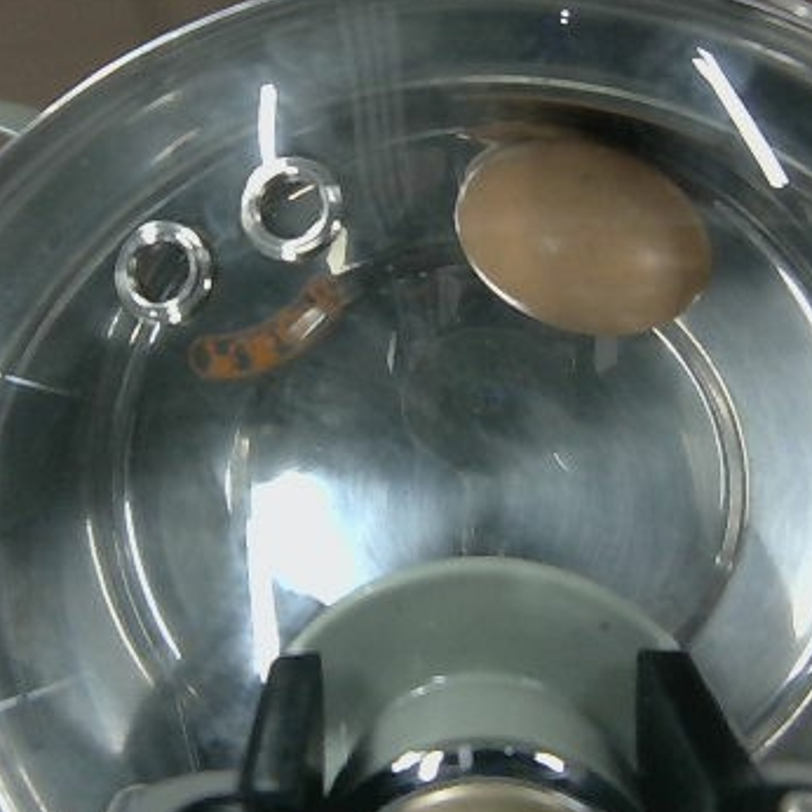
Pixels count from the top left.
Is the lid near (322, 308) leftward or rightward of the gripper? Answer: left
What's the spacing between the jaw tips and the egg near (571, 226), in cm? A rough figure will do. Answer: 11
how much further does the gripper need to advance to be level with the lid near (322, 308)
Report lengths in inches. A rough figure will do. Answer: 5
